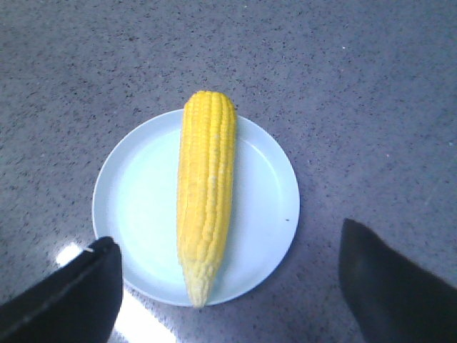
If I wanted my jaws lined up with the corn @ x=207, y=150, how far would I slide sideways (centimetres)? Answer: 2.0 to the left
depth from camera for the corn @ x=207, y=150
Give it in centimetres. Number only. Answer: 29.1
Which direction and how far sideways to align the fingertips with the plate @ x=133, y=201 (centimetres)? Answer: 9.1 to the left
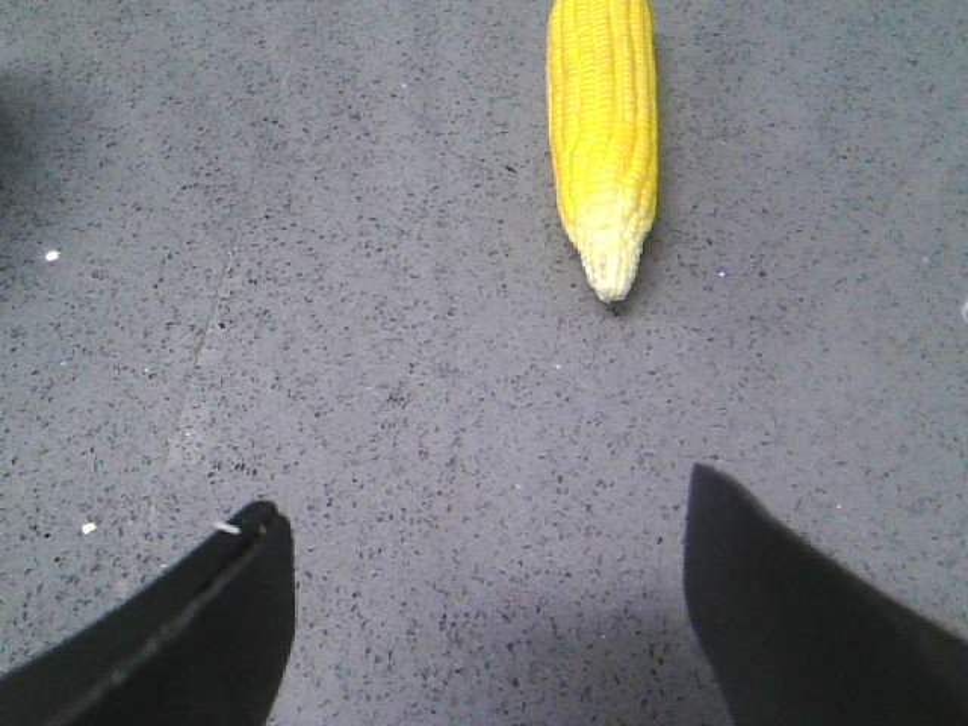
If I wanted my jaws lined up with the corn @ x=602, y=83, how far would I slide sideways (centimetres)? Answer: 4.9 to the right
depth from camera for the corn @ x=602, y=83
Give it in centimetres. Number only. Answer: 32.7
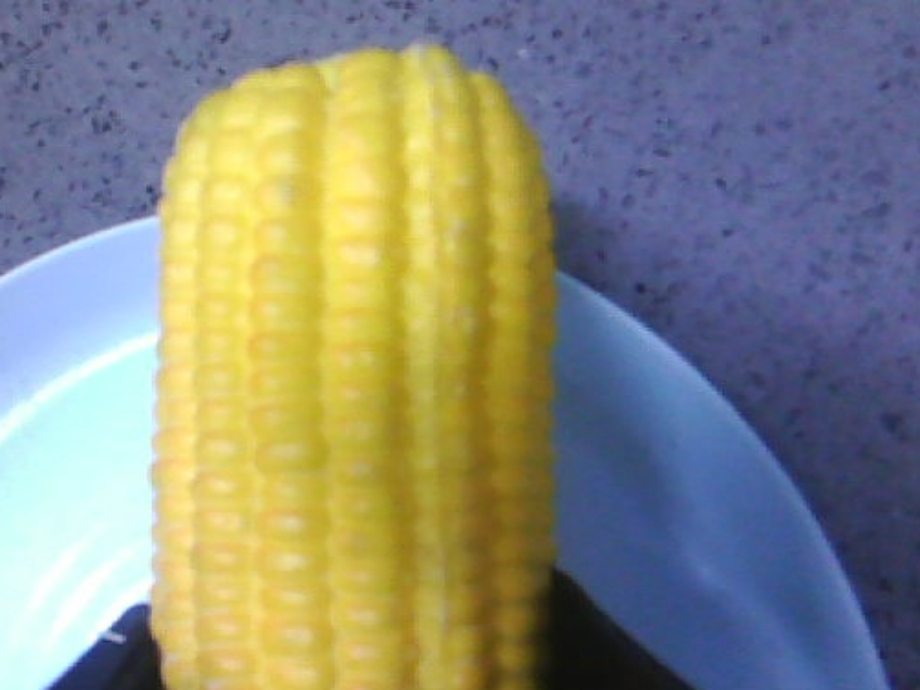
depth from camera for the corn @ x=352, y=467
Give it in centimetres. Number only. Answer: 9.6
